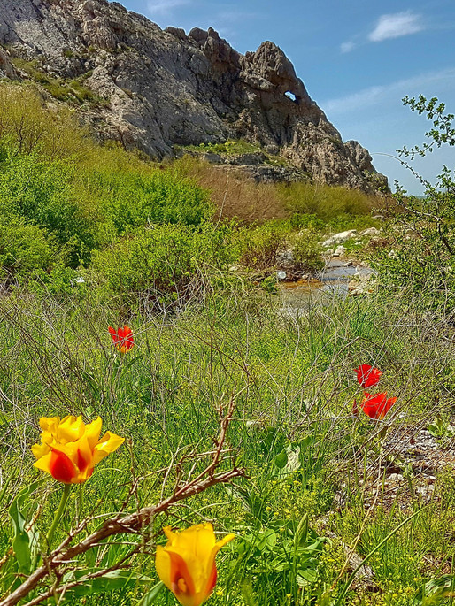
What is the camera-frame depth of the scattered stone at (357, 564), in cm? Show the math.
Edges: (343, 542), (361, 588)
True span across the line of sight ~ 13.0 cm
Apparent span = sqrt((361 - 343)**2 + (588 - 542)**2) = 49 px
Focal length ~ 520 px
Depth = focal length * true span / apparent span = 520 * 13.0 / 49 = 138.0 cm
